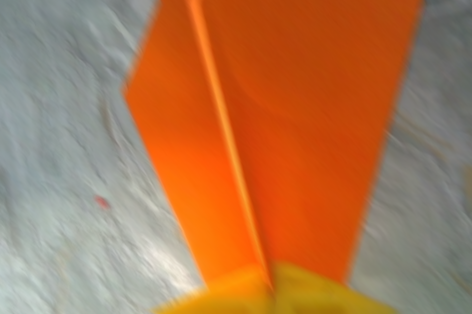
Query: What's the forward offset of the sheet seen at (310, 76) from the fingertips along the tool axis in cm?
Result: 4.1 centimetres
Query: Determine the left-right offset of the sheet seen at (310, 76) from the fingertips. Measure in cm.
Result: right by 1.3 centimetres
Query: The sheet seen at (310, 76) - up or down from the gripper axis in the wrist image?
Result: up
